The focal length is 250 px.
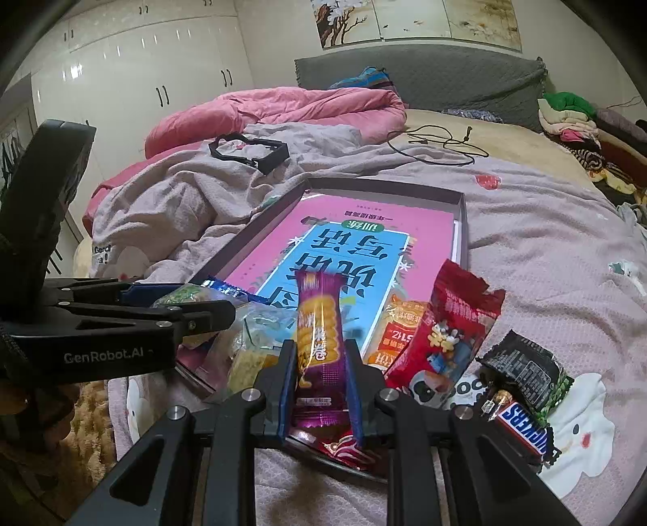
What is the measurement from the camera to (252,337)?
0.475ft

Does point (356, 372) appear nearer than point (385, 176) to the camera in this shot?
Yes

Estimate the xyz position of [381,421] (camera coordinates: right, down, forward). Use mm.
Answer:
(19, 44, 69)

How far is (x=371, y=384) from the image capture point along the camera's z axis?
86 millimetres

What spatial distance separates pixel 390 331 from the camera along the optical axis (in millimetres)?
150

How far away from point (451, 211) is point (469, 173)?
0.20 metres

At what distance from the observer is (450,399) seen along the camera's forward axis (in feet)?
0.44

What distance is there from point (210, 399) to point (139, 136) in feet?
7.73

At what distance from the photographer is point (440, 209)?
275 millimetres

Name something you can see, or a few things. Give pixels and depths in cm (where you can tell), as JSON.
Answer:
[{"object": "red pack", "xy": [449, 336], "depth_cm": 7.8}, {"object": "cable", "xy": [468, 132]}, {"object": "black pack", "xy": [526, 372]}, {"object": "orange pack", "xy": [396, 332], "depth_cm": 14.8}, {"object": "purple rice-roll pack", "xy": [320, 332], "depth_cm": 11.0}]

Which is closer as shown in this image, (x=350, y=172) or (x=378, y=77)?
(x=350, y=172)

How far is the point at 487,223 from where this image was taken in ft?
0.81

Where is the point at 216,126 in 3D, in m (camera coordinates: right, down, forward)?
(-0.328, -0.495, 0.619)

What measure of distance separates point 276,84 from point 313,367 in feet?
9.85

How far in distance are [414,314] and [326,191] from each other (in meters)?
0.25

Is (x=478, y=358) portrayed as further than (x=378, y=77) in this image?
No

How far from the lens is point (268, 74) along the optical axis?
2.00 meters

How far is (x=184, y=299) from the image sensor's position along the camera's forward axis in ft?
0.50
